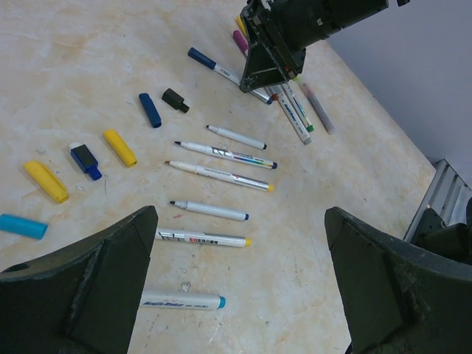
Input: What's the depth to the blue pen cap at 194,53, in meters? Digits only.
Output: 0.40
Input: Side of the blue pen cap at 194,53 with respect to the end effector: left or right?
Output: left
